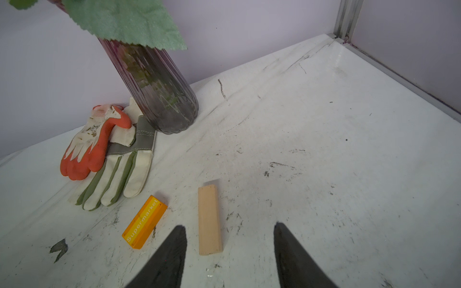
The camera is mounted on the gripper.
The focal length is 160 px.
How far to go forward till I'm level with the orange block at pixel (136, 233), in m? 0.078 meters or so.
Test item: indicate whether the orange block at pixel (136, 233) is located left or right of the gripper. Left, no doubt.
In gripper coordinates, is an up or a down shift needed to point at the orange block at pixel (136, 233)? It's down.
